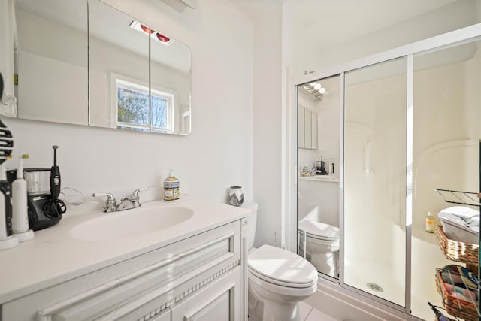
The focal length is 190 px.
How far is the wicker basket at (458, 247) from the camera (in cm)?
95.7
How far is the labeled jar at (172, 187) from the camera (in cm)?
106.0
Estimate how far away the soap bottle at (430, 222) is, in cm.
158.6
